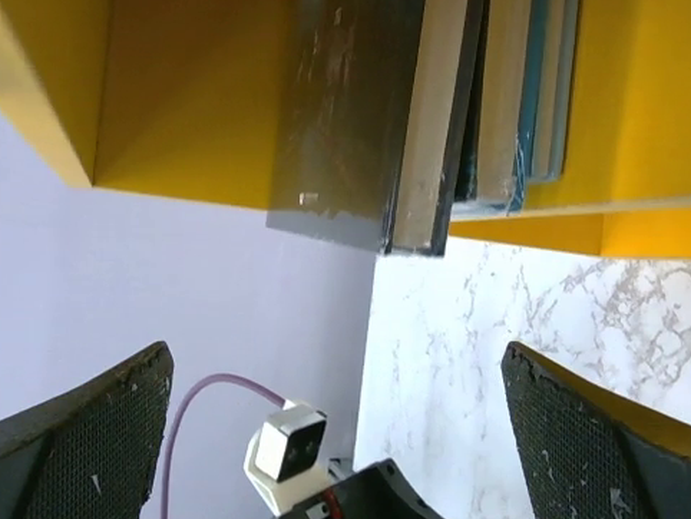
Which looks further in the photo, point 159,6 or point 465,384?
point 465,384

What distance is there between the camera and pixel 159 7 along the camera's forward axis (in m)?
0.263

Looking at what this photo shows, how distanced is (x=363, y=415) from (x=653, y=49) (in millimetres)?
652

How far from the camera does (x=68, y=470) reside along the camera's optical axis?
90mm

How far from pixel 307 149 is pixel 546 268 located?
0.940 feet

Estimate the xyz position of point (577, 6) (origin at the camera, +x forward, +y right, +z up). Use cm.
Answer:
(17.3, 7.1, 7.8)

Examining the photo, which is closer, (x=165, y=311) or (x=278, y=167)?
(x=278, y=167)

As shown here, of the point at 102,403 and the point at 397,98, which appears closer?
the point at 102,403

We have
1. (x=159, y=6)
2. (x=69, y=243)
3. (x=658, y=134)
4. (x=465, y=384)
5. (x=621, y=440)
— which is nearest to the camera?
(x=621, y=440)

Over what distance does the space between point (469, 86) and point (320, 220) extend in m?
0.078

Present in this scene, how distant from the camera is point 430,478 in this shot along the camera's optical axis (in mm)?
578

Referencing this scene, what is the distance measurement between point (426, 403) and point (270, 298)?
0.289 metres

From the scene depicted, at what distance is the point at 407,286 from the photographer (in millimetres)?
672

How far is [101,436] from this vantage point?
102 millimetres

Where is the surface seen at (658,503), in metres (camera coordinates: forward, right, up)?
(0.074, 0.042, -0.033)

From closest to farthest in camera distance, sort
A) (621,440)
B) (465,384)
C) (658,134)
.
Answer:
(621,440) < (658,134) < (465,384)

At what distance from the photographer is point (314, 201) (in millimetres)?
221

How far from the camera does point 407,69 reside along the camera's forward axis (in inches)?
6.06

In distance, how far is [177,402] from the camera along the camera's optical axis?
29.39 inches

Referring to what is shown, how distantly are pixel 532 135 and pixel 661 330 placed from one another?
245mm

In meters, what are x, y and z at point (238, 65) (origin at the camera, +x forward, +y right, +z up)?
(0.277, -0.053, 0.095)

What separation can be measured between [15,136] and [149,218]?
178mm

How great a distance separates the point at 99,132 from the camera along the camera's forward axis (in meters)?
0.261
